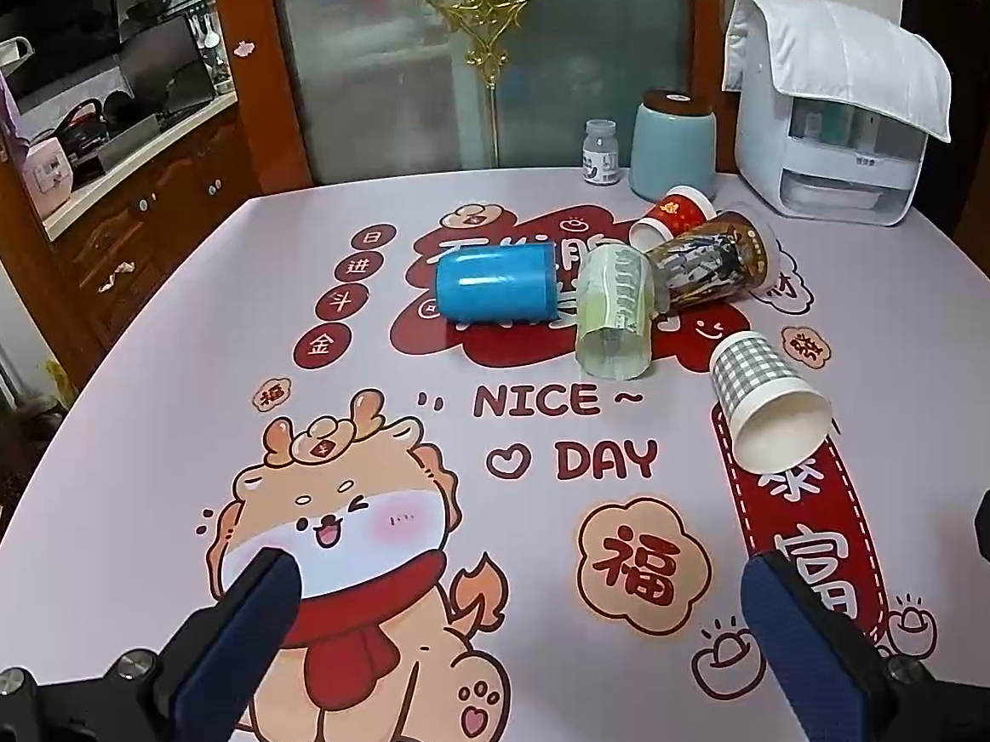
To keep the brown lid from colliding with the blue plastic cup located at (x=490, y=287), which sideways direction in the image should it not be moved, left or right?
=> left
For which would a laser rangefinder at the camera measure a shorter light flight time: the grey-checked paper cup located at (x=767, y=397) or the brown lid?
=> the grey-checked paper cup
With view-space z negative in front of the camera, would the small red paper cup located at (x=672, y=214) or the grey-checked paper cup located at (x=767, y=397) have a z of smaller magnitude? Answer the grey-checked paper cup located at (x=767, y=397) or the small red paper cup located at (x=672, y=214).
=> the grey-checked paper cup
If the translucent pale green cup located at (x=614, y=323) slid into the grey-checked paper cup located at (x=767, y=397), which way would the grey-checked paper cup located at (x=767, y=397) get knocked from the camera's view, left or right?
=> right
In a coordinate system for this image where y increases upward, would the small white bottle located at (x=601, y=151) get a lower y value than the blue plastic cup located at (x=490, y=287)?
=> no
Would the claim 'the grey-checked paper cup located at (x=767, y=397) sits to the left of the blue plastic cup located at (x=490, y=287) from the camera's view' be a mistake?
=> yes
